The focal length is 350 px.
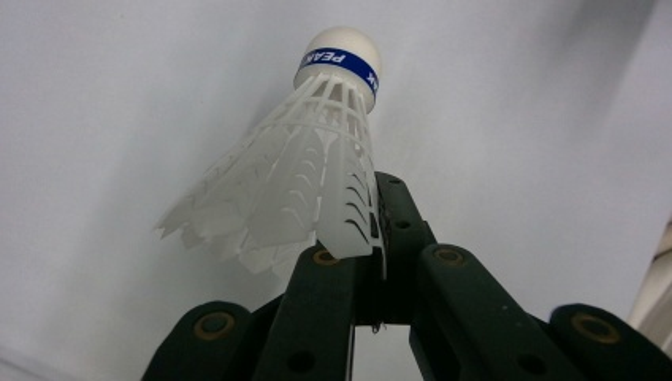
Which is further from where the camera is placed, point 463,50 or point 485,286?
point 463,50

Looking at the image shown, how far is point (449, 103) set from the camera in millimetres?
190

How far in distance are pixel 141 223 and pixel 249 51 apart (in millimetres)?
109

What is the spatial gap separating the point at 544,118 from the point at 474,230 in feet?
0.24

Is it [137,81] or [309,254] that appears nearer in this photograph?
[309,254]

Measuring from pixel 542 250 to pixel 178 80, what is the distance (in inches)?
8.66

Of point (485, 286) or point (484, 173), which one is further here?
point (484, 173)

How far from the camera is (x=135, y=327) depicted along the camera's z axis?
180 mm

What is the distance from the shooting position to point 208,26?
18.7 centimetres

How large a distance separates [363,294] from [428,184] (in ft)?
0.40

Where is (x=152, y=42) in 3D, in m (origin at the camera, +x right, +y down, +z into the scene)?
(-0.100, -0.081, 0.186)

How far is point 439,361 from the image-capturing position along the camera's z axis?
66 mm

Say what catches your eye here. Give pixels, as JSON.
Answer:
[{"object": "white plastic shuttlecock", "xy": [306, 169]}]

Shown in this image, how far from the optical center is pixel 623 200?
191 millimetres

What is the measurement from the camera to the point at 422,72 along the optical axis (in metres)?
0.19

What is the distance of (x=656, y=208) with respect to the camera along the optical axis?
19.1cm

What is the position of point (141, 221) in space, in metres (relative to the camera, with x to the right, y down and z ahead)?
(-0.103, 0.016, 0.182)

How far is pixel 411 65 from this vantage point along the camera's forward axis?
19.0 centimetres
